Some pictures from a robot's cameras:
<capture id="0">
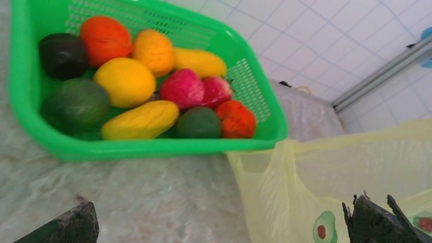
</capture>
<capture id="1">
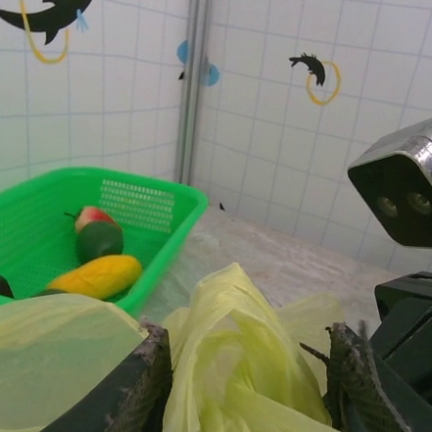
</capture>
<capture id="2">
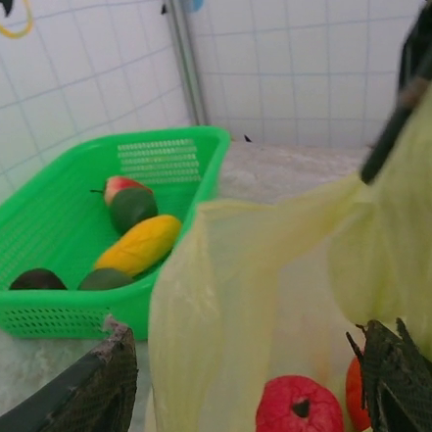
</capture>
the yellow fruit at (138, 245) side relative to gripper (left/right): Left.
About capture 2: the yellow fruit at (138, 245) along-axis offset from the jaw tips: 310 millimetres.
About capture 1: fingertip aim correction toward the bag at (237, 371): 3 millimetres to the left and 10 millimetres down.
